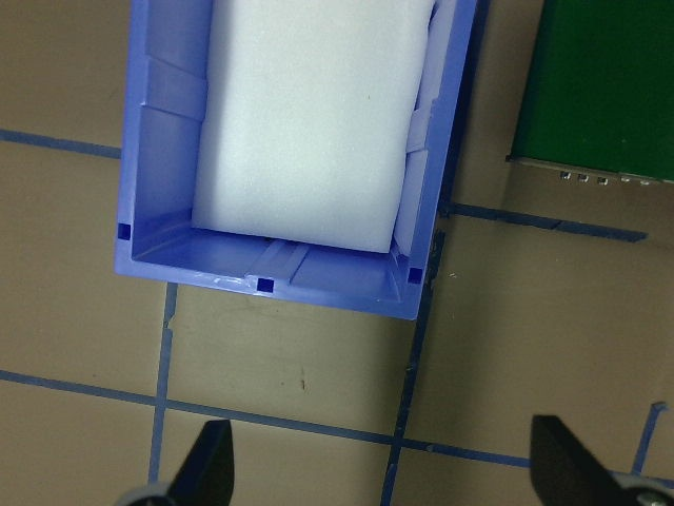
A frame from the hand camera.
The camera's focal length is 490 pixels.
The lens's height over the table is 44.2 centimeters.
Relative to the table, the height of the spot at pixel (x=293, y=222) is 3.2 centimeters.
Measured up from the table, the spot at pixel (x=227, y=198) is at 3.3 centimeters.
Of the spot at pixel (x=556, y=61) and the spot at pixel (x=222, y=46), the spot at pixel (x=556, y=61) is higher.
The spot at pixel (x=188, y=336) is 0.0 centimeters above the table.
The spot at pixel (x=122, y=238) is 13.7 centimeters above the table.
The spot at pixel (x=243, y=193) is 3.3 centimeters above the table.
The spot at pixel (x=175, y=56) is 9.4 centimeters above the table.
